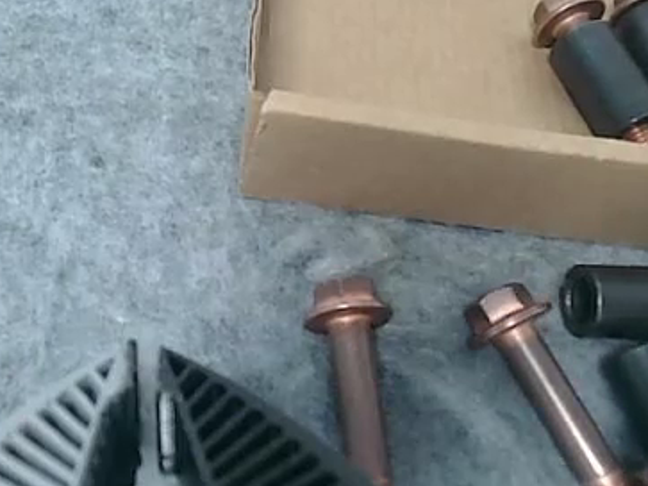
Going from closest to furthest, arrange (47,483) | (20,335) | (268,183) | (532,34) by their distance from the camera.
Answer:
(47,483) < (20,335) < (268,183) < (532,34)

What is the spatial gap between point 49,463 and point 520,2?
21.4 centimetres

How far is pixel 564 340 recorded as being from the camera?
20.5 centimetres

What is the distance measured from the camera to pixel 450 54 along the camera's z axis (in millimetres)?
242

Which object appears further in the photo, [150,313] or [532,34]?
[532,34]

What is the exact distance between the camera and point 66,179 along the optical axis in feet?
0.66

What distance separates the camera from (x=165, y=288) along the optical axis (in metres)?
0.19

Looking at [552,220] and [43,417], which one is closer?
[43,417]

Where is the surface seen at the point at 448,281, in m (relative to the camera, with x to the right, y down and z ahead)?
(0.031, 0.010, 0.207)

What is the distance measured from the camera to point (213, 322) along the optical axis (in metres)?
0.19

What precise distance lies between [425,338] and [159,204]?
0.07m

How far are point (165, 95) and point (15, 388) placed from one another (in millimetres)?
90

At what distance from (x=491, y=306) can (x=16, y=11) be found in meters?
0.15

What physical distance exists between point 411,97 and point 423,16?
0.03m

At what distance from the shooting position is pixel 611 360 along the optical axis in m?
0.20

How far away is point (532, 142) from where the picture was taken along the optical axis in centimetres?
18.1

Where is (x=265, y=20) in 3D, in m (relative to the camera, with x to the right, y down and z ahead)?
(-0.017, -0.064, 0.233)

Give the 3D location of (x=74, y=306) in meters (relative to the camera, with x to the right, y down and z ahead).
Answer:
(-0.059, 0.015, 0.185)

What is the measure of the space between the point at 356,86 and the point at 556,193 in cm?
6.4

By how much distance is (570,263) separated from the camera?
0.22 meters

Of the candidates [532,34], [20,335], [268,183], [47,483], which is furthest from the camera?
[532,34]

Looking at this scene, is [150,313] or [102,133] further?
[102,133]

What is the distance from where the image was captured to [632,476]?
0.19 metres
